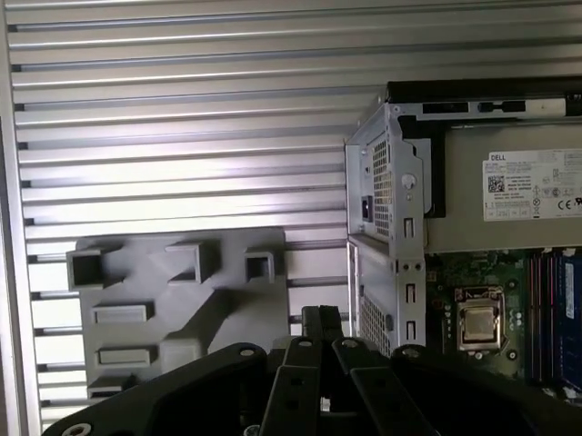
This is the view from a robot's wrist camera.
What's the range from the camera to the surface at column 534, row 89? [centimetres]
I'd estimate 20.6 centimetres.
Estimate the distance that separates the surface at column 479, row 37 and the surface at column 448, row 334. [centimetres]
Roughly 30.5 centimetres in a straight line.
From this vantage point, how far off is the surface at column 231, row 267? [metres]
Maybe 0.373 metres.
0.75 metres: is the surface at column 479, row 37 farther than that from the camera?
no
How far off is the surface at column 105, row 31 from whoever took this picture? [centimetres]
The surface at column 105, row 31 sits about 36.5 centimetres away.
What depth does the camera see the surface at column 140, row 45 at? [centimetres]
The depth is 36.5 centimetres.
